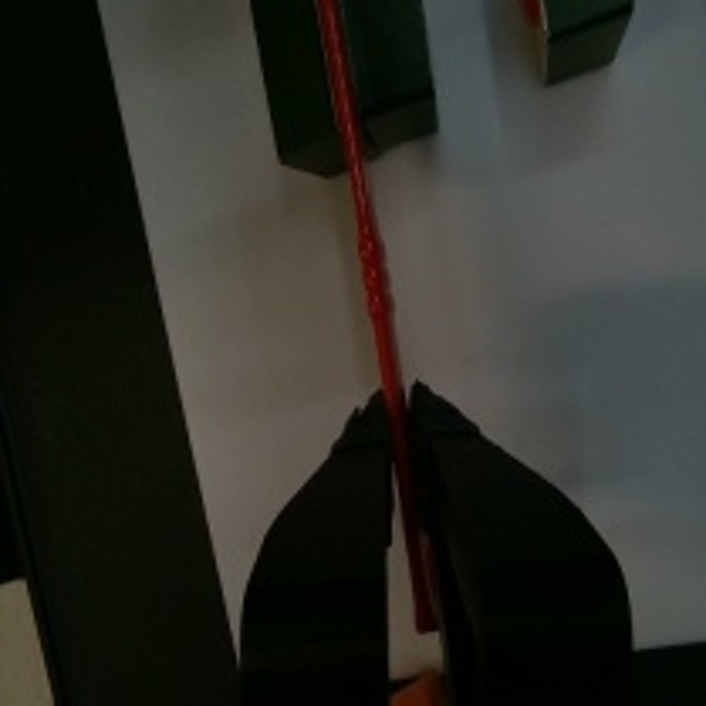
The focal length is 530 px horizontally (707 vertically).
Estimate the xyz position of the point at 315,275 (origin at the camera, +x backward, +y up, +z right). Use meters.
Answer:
(-0.195, 0.021, -0.013)

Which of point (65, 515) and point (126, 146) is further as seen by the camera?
point (65, 515)

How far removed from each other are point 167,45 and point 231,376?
0.313 feet

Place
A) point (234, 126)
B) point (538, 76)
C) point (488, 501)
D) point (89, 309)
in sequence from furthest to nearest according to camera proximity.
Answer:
1. point (89, 309)
2. point (234, 126)
3. point (538, 76)
4. point (488, 501)

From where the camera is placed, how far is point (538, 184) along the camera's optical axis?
16.8cm

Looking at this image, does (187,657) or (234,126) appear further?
(187,657)

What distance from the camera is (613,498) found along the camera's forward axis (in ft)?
0.56

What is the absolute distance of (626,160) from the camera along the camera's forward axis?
16.0 centimetres

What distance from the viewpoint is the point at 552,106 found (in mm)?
165

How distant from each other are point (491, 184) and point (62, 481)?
0.691 feet

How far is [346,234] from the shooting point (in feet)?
0.62

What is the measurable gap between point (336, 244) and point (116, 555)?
14.8 centimetres

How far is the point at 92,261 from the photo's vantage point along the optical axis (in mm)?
226

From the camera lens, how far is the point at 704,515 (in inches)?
6.43

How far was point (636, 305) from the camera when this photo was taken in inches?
6.42

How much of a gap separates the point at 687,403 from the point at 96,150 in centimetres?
22.9

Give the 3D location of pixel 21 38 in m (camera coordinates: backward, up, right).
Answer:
(-0.225, 0.095, -0.134)

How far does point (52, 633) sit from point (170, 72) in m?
0.20

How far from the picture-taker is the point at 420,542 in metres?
0.11

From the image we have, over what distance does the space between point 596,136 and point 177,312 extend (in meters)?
0.16

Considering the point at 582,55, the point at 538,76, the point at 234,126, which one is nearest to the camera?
the point at 582,55

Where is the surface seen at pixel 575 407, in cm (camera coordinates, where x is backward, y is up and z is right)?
(-17.2, -1.4, 7.4)

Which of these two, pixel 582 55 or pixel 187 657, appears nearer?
pixel 582 55
